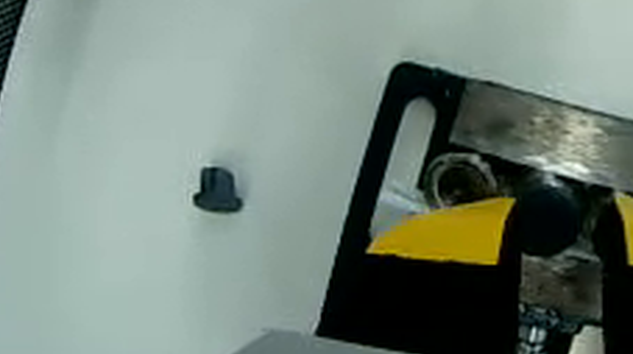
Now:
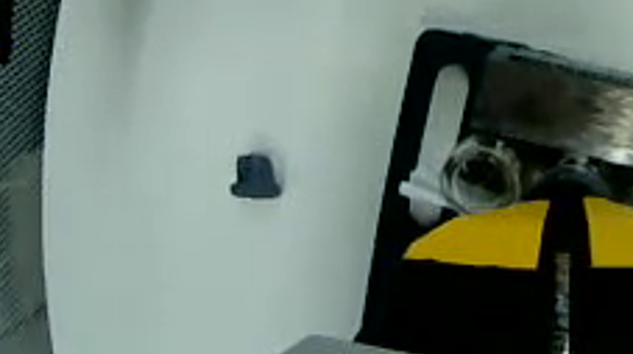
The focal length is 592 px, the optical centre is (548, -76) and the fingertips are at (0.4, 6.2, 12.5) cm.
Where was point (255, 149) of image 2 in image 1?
[218, 161]
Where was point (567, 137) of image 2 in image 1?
[537, 155]
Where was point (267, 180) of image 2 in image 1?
[229, 193]
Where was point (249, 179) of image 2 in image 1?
[212, 191]
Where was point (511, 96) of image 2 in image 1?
[486, 117]
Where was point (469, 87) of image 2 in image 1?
[437, 119]
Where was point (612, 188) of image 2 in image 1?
[577, 199]
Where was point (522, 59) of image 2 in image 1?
[495, 88]
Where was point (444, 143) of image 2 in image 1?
[408, 169]
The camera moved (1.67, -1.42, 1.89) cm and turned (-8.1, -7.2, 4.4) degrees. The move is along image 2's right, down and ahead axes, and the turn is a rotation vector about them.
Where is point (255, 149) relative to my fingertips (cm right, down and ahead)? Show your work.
In image 1: (218, 161)
Lens distortion: too large to triangulate
Depth by eye: about 19.2 cm
Right of the camera: about -11.1 cm
Down from the camera: about 8.5 cm
Offset = (right, down, depth) - fingertips = (-11.1, 8.5, 19.2) - (0.4, 6.2, 12.5) = (-11.5, 2.3, 6.7) cm
Between the fingers? no
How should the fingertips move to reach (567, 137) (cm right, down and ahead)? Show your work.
In image 1: (537, 155)
Lens distortion: small
Corrected for the turn = (537, 155) rotated by (8.1, 7.2, -4.4) degrees = (625, 62)
Parallax in y = 62 - 137 = -75 px
Pixels from centre = 62 - (-76) = 138 px
Depth = (focal length * move down - pixels from centre * move ahead) / parallax = (592 * (-1.42) - 138 * 1.89) / (-75) = (-840.64 - 260.82) / (-75) = -1101.46 / (-75) = 14.7 cm
Right of the camera: about 0.5 cm
Down from the camera: about 5.6 cm
Offset = (right, down, depth) - fingertips = (0.5, 5.6, 14.7) - (0.4, 6.2, 12.5) = (0.1, -0.6, 2.2) cm
Between the fingers? no
